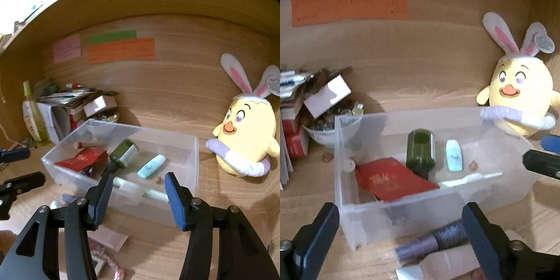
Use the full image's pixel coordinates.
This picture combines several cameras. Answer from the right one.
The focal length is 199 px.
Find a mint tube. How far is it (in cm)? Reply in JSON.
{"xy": [453, 155], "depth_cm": 30.4}
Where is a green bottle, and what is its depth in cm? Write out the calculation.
Position in the image: (420, 150)
Opposite edges: (406, 154), (435, 154)
Size in pixels = 435 - 406 = 29 px
Real size ≈ 4.0 cm
Distance from the camera = focal length · real size / size in pixels = 199 · 4.0 / 29 = 27.4 cm
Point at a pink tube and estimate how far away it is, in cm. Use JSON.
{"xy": [446, 265], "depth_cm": 17.1}
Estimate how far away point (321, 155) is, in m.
0.321
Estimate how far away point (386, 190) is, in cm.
19.6
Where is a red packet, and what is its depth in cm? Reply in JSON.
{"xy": [391, 179], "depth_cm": 21.8}
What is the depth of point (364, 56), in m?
0.331
